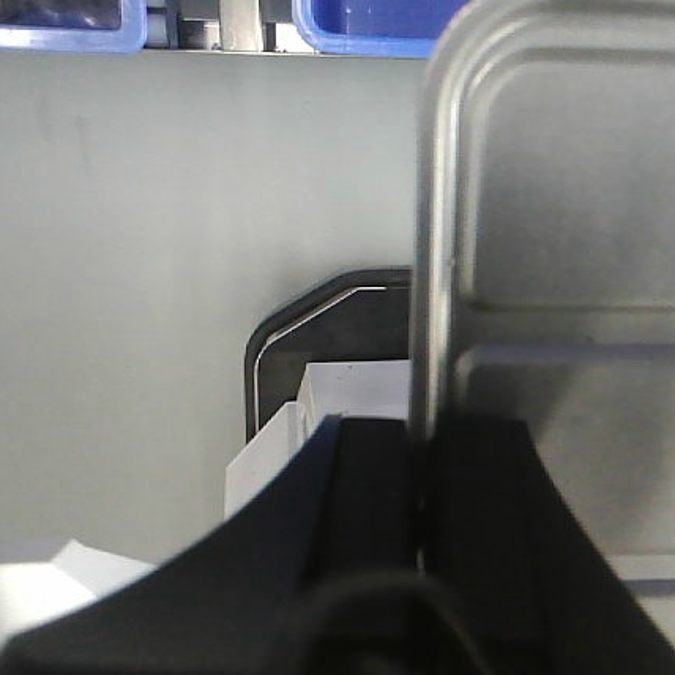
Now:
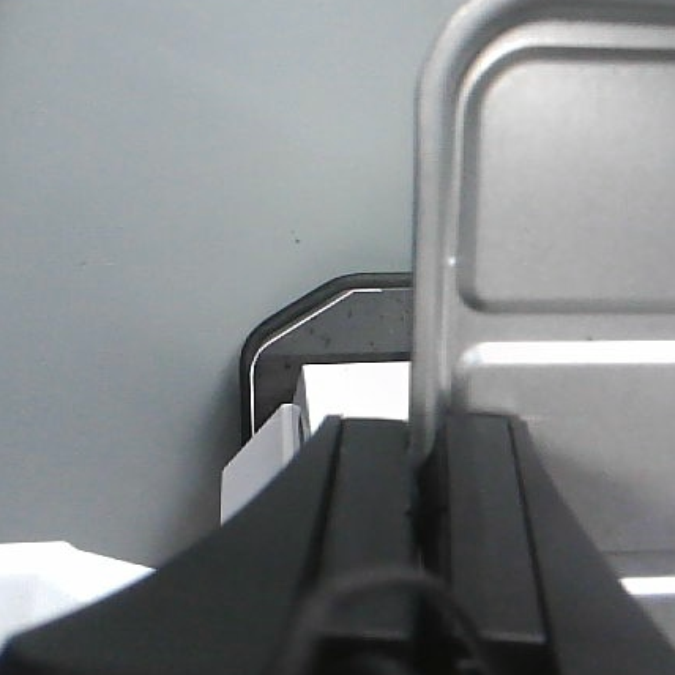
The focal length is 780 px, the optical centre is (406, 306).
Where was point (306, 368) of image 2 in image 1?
[310, 366]
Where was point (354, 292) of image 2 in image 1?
[358, 290]
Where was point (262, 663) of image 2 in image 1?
on the gripper
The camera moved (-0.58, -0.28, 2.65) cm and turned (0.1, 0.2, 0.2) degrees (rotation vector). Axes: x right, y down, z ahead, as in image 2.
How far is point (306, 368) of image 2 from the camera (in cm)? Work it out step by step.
Match in image 1: (310, 366)
Lens distortion: small
Without the rotation = (310, 366) rotated by (-0.1, -0.2, -0.2) degrees = (307, 368)
Disparity in x = 307 - 306 = 1 px, too small to triangulate
Depth by eye ≈ 80.2 cm
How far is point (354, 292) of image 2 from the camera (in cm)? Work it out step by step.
Match in image 1: (358, 290)
Lens distortion: small
Without the rotation = (358, 290) rotated by (-0.1, -0.2, -0.2) degrees = (355, 292)
Disparity in x = 355 - 354 = 1 px, too small to triangulate
Depth by eye ≈ 83.7 cm
